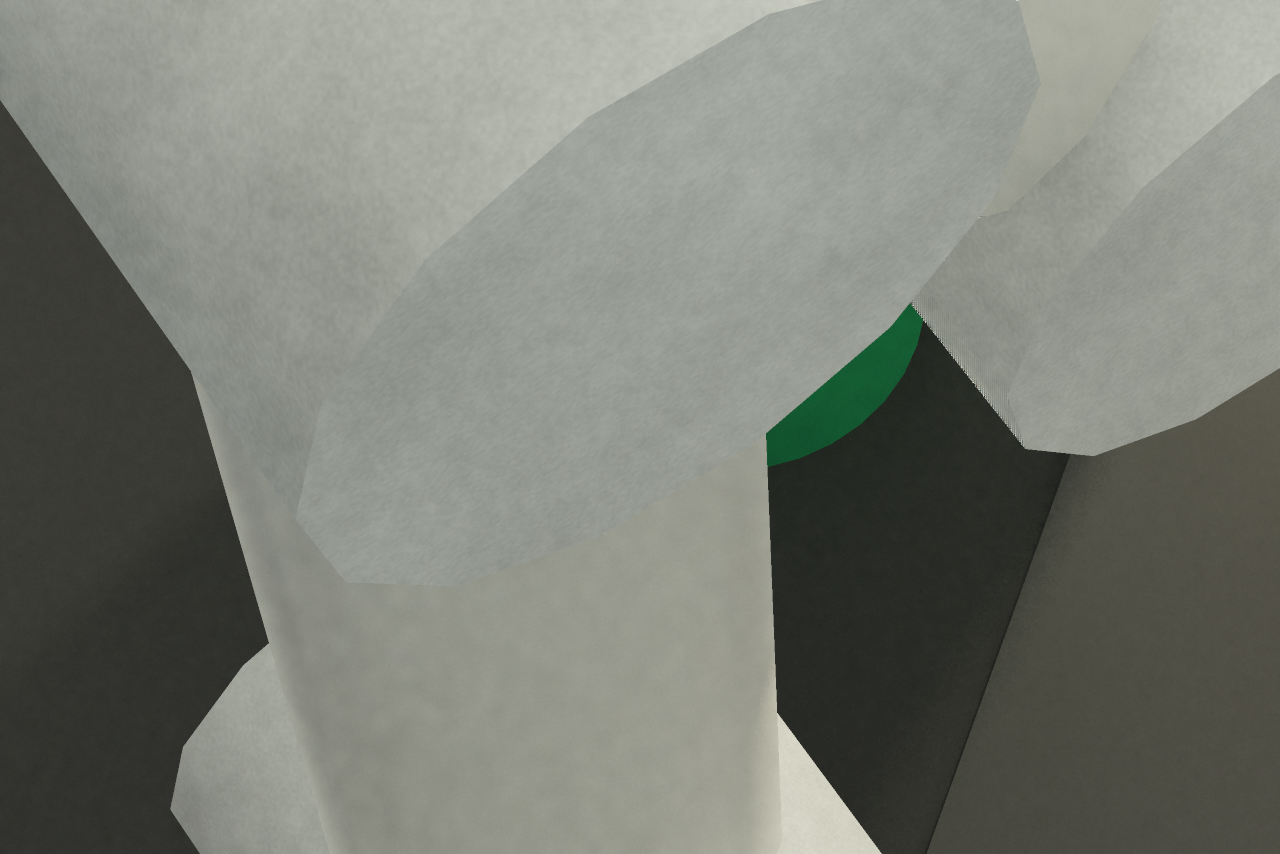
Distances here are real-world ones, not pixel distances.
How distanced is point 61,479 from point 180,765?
15.5 centimetres

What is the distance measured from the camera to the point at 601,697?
0.588 m

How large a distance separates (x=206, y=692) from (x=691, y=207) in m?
0.424

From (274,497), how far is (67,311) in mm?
361

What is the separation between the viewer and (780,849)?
0.709 metres

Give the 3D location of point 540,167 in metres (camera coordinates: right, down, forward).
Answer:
(-0.009, -0.024, 0.430)

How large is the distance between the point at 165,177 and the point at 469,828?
0.190 metres

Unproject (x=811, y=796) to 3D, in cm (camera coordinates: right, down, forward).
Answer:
(2.7, 5.7, 72.5)

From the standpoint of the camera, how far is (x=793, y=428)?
876 mm

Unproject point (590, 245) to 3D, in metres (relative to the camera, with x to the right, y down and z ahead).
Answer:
(-0.005, -0.017, 0.449)

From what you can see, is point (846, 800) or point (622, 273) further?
point (846, 800)

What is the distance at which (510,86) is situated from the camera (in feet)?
1.416

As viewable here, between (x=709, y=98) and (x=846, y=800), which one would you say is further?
(x=846, y=800)

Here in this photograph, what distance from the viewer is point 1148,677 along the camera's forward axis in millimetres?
864

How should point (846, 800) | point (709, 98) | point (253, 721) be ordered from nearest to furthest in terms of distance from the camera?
point (709, 98) → point (253, 721) → point (846, 800)

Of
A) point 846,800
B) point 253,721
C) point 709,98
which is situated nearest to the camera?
point 709,98

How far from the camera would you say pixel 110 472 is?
2.906ft

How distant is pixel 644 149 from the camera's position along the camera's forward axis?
440 millimetres

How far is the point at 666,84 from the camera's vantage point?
1.418 feet

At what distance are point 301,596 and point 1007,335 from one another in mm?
93

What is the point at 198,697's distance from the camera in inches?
34.02

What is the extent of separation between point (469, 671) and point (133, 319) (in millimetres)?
339

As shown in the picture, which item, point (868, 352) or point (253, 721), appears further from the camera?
point (868, 352)
